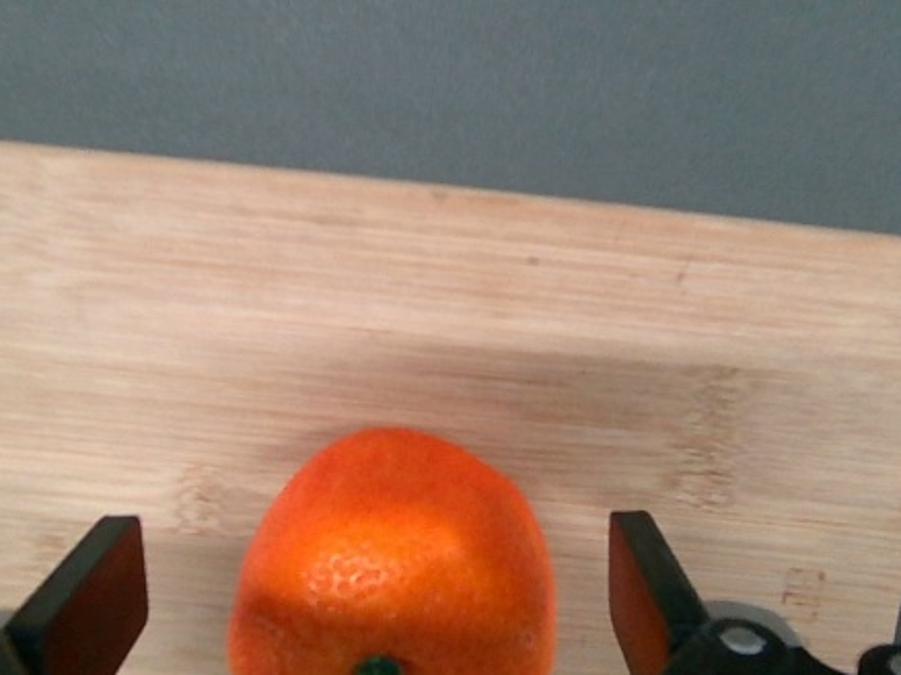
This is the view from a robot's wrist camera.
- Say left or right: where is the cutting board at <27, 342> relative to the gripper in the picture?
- Left.
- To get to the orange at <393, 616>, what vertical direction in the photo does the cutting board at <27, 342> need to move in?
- Down.
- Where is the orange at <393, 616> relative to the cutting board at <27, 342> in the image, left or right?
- Right.
